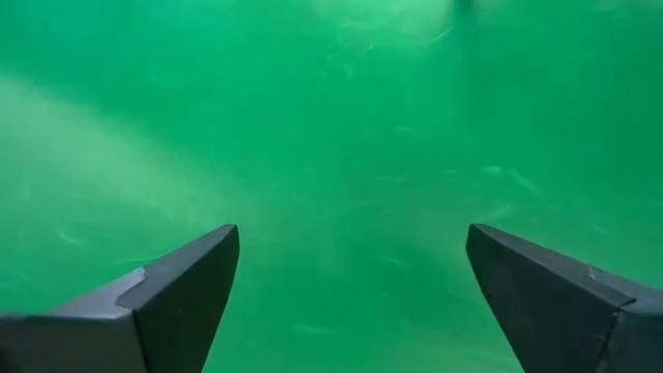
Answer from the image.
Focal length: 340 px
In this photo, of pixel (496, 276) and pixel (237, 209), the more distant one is pixel (237, 209).
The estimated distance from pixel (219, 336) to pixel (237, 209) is 7 cm.
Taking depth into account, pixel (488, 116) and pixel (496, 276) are 14 cm apart.
